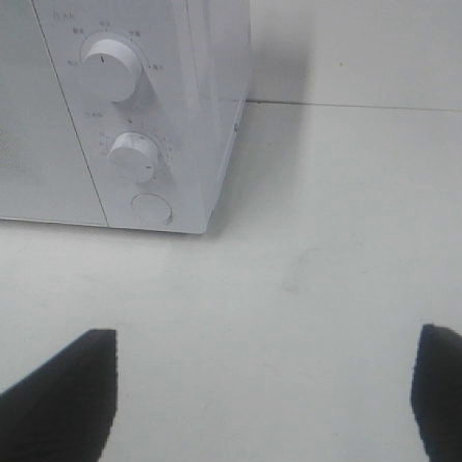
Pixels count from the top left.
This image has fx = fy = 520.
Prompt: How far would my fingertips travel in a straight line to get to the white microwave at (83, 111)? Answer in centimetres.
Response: Around 32.1 cm.

